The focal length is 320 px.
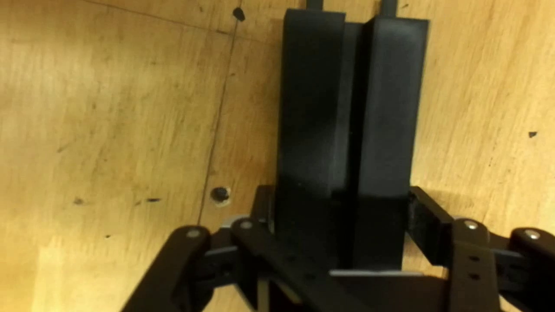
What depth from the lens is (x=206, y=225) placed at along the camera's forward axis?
0.17 meters

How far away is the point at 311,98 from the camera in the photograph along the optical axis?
0.14 meters

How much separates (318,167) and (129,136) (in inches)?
3.72

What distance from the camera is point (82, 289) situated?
6.57 inches

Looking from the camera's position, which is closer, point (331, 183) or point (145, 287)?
point (145, 287)

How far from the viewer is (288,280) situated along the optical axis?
0.278 ft

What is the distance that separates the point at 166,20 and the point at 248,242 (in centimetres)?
11.3

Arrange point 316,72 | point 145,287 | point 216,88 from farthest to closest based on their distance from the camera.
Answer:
1. point 216,88
2. point 316,72
3. point 145,287

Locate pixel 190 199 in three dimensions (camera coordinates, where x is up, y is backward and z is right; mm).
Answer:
(-21, -164, -45)

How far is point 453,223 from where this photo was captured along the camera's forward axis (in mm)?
123

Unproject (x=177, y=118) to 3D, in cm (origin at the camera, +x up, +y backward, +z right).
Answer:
(2.0, -15.8, -5.0)

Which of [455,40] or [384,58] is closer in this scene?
[384,58]

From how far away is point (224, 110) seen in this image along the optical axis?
0.16 m

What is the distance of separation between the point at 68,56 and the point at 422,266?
21.1 cm

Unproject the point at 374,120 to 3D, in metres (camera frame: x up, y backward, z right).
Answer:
(0.017, -0.141, 0.043)

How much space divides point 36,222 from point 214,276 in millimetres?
111

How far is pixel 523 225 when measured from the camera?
176mm

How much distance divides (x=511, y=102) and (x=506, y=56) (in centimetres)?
2.3

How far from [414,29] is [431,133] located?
0.06 m

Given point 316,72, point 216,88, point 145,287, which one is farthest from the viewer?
point 216,88

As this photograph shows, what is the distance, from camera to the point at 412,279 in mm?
94

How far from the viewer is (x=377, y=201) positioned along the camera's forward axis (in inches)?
5.85

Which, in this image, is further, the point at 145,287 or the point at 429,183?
the point at 429,183
